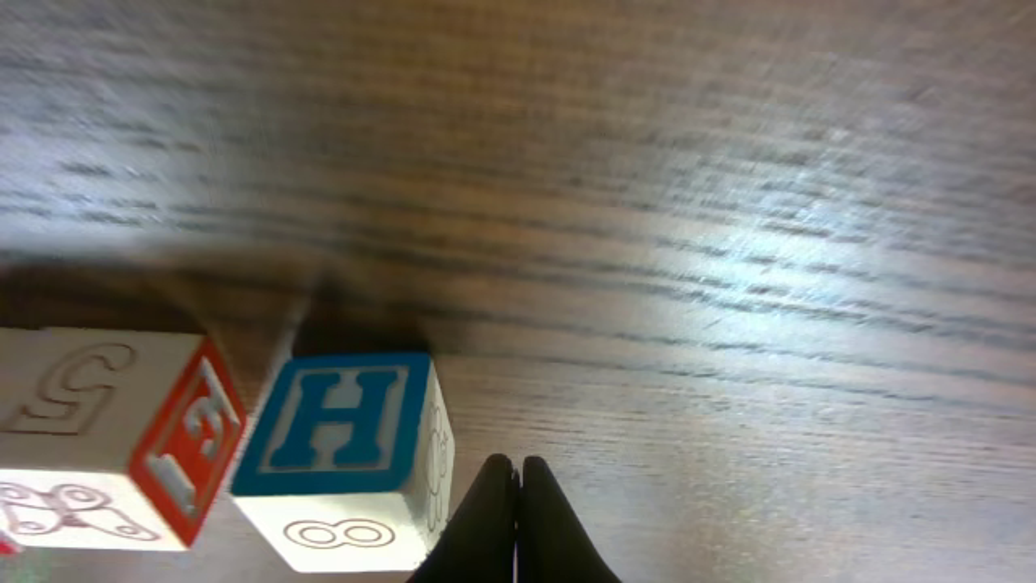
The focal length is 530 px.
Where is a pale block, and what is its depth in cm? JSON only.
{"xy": [123, 412], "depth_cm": 8.5}
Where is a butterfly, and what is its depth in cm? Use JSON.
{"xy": [73, 507], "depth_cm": 8.3}
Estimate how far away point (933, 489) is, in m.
0.138
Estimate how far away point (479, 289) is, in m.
0.093
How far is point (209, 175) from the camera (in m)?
0.079
